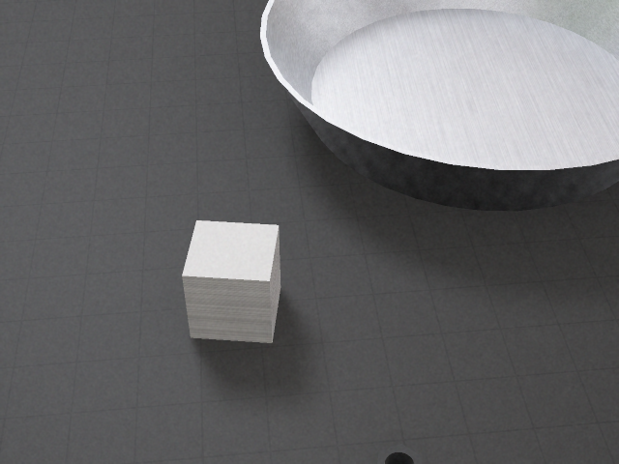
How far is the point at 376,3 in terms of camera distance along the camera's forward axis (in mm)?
566

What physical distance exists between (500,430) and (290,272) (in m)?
0.12

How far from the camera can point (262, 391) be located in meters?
0.36

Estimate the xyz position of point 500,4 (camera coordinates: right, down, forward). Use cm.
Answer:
(12.0, -14.3, 57.6)

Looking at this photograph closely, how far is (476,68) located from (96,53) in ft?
0.74

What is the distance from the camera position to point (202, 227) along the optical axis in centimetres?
38.0

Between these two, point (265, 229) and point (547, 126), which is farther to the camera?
point (547, 126)

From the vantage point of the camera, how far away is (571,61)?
53.4cm

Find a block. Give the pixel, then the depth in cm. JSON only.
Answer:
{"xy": [232, 281], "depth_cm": 36.0}

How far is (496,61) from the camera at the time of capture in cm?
53.4

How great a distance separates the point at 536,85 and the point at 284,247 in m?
0.19

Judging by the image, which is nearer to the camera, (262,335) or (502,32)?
(262,335)

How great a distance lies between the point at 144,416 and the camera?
356 mm

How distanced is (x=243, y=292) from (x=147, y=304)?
2.28 inches

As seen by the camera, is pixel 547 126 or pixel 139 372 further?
pixel 547 126

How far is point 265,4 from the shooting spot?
1.939ft

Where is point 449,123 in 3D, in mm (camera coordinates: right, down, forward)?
(75, -58, 490)

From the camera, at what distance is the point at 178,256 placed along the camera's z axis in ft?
1.38
